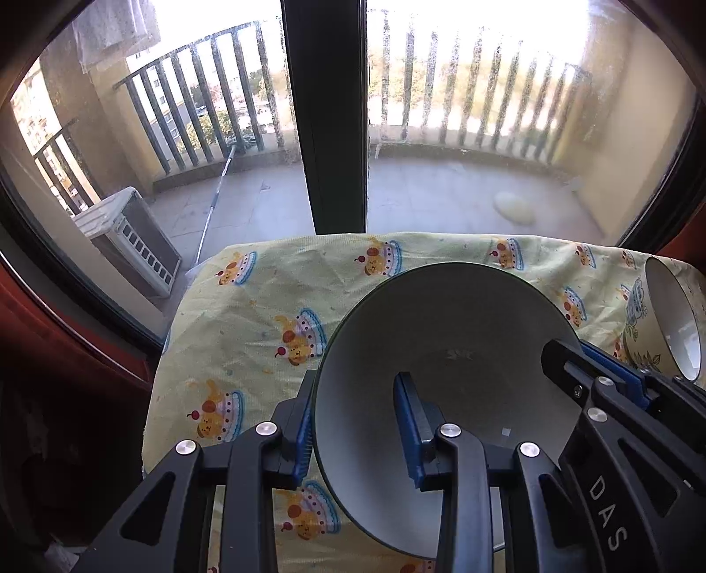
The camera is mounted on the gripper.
Compared with pixel x=308, y=331, is pixel x=235, y=115 closer to the camera? True or false?

False.

How far away from the viewer does pixel x=317, y=159 sit in m? No need to be exact.

0.3

Camera distance of pixel x=441, y=91 in m? No need to be exact.

1.2

What distance separates pixel x=530, y=126 from the camera in m? No need to be exact.

1.3

From where the camera sits, does pixel x=287, y=106 lie nearer than pixel x=147, y=429? True or false?

False.

